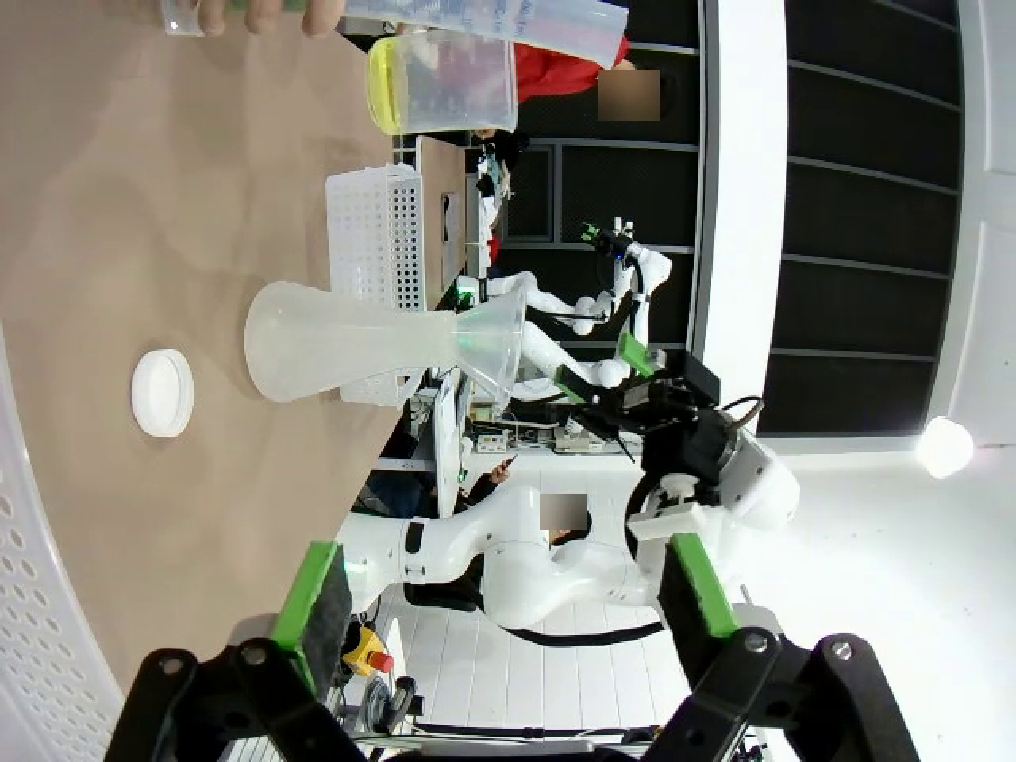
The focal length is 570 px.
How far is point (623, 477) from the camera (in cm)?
480.1
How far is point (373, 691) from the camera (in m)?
1.029
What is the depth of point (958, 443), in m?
2.311
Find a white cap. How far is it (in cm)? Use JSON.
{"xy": [164, 381], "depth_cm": 30.7}
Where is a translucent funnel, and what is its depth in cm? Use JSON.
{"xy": [311, 340], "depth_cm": 42.8}
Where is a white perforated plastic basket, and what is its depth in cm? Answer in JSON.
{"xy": [54, 670], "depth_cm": 15.3}
